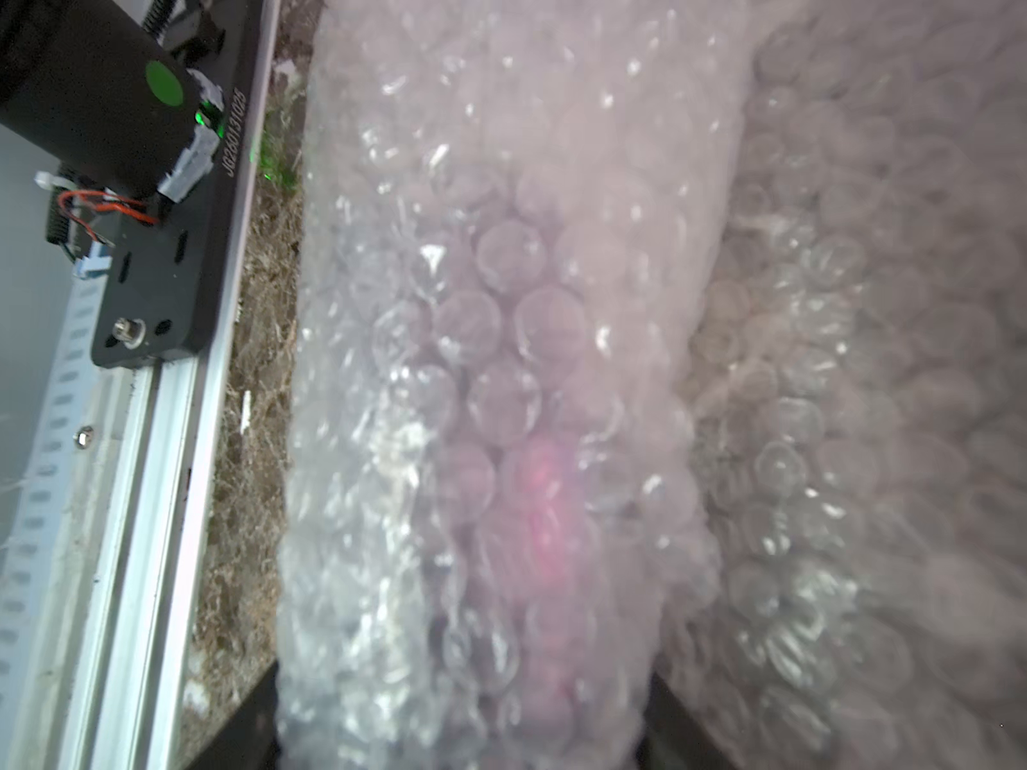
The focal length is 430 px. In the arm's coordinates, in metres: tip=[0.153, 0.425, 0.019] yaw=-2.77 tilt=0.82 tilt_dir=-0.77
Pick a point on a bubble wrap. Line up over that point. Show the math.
Bubble wrap: at (518, 151)
Going straight down, the gripper lands at: (485, 617)
Error right in the image ≈ 0.028 m
Error up in the image ≈ 0.073 m
Image right, in the arm's axes = (cos(yaw), sin(yaw)) = (cos(-2.77), sin(-2.77)) = (-0.932, -0.363)
Image up, in the arm's axes = (-sin(yaw), cos(yaw)) = (0.363, -0.932)
Move = error right × image right + error up × image up = 0.028 × (-0.932, -0.363) + 0.073 × (0.363, -0.932) = (0.000, -0.078) m
Goal = tip + move = (0.153, 0.425) + (0.000, -0.078) = (0.153, 0.347) m
Length of the move = √(0.000² + (-0.078)²) = 0.078 m
Lined up already (within 0.02 m)? 0.078 ≥ 0.02, so no
